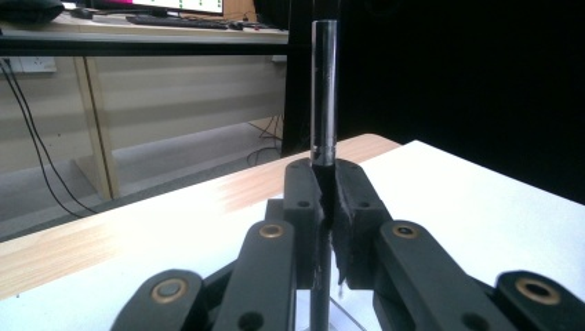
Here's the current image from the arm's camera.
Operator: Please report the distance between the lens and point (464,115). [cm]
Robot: 109.4 centimeters
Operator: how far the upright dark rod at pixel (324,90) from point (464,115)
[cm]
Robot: 118.9 centimeters
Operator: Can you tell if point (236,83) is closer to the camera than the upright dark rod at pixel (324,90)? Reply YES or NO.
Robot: NO
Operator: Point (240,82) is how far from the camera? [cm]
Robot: 161.4 centimeters
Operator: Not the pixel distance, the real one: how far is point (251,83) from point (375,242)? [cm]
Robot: 167.7 centimeters
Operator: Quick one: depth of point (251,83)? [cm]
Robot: 166.3 centimeters
